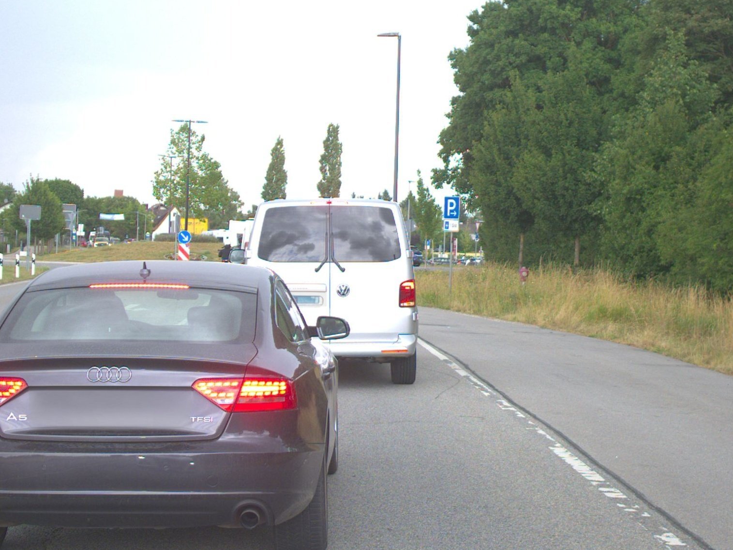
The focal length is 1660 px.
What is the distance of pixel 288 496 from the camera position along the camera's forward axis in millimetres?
7111

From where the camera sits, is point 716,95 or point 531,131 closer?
point 716,95

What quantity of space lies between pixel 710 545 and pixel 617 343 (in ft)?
63.9

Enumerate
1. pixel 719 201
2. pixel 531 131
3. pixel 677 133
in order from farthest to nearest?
pixel 531 131
pixel 677 133
pixel 719 201

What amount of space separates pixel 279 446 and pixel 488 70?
64.8 metres

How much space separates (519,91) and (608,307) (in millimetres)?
36571

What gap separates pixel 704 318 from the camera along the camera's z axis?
28868mm

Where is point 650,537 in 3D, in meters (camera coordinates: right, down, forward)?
(1.49, 1.37, 8.72)

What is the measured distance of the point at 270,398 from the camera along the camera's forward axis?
7140 millimetres

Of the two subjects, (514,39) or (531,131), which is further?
(514,39)

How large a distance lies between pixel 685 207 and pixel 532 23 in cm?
3234

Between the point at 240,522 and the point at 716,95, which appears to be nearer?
the point at 240,522

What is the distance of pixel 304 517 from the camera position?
7.14m

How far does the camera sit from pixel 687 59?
1773 inches

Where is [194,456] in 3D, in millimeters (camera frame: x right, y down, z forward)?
(-728, 765, 7026)

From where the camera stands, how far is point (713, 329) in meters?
27.5

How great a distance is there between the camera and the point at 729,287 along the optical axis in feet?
112

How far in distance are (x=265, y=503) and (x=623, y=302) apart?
28756 mm

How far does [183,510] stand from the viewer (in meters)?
6.91

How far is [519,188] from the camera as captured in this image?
56.6 meters

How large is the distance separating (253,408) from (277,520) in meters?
0.48

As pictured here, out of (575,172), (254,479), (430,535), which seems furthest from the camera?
(575,172)

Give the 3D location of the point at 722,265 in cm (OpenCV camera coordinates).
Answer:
(713, -19, 3326)
